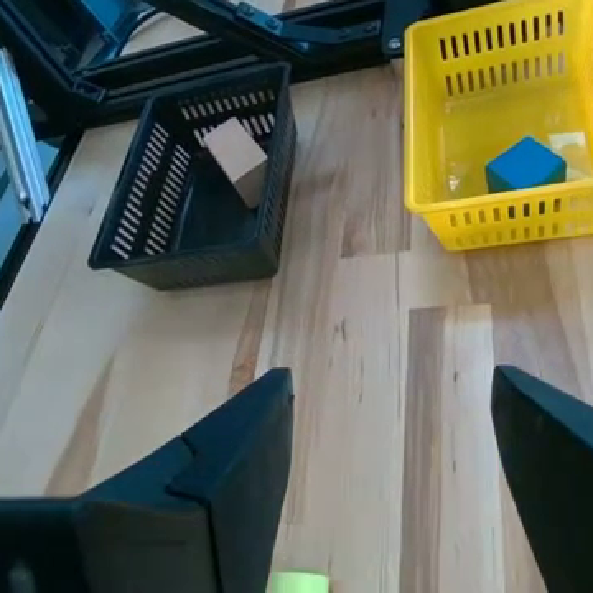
Prompt: Would you agree or disagree with calling it a mistake to say the tan block at pixel (236, 157) is right of the gripper from the camera's view?
A) agree
B) disagree
Response: A

Prompt: Seen through the front of a slide of this image, which side holds the black tray at pixel (198, 190), left or right?
A) right
B) left
Response: B

Prompt: To blur out the yellow tray at pixel (536, 99) for privacy, which half of the image can stay sharp, right or left?
A) left
B) right
Response: A

Prompt: Once the image is turned upside down by a half-turn rotation, is the tan block at pixel (236, 157) on the left or right of the blue block at pixel (522, 165)?
A) left
B) right
Response: B

